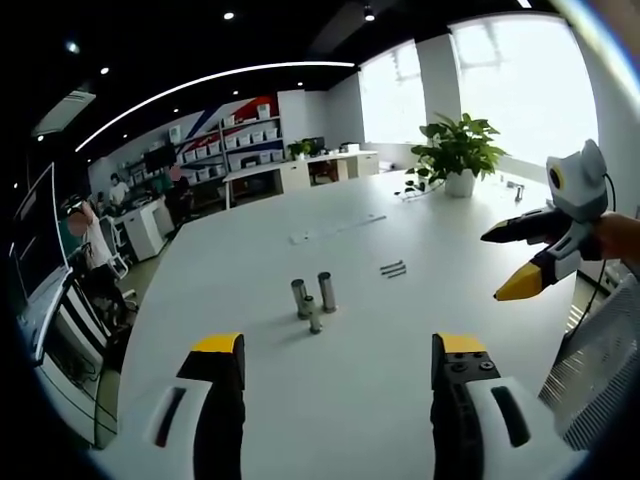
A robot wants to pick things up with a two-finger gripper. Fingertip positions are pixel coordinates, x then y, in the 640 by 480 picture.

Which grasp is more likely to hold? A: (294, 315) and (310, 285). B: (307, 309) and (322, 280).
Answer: A

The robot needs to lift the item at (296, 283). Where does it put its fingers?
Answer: [[295, 307], [315, 297]]

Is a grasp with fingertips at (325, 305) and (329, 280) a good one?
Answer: Yes

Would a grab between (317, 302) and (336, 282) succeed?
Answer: Yes

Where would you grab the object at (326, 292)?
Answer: [[313, 294], [340, 289]]

